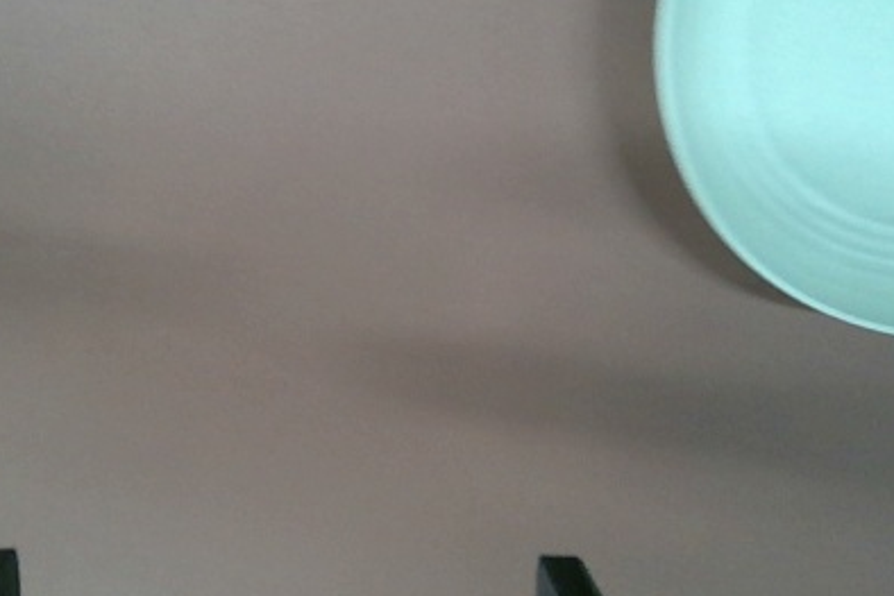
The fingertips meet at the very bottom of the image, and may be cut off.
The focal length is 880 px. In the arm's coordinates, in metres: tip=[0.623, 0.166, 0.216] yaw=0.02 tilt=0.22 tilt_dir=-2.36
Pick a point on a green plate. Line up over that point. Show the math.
Green plate: at (861, 14)
Going straight down, the gripper lands at: (392, 264)
Gap right in the picture ≈ 0.169 m
Gap up in the picture ≈ 0.100 m
Picture right, in the arm's axes = (cos(yaw), sin(yaw)) = (cos(0.02), sin(0.02)) = (1.000, 0.020)
Picture up, in the arm's axes = (-sin(yaw), cos(yaw)) = (-0.020, 1.000)
Move = gap right × picture right + gap up × picture up = 0.169 × (1.000, 0.020) + 0.100 × (-0.020, 1.000) = (0.167, 0.103) m
Target = tip + move = (0.623, 0.166) + (0.167, 0.103) = (0.790, 0.269) m
Length of the move = √(0.167² + 0.103²) = 0.196 m
Lined up before the move (within 0.02 m)? 0.196 ≥ 0.02, so no
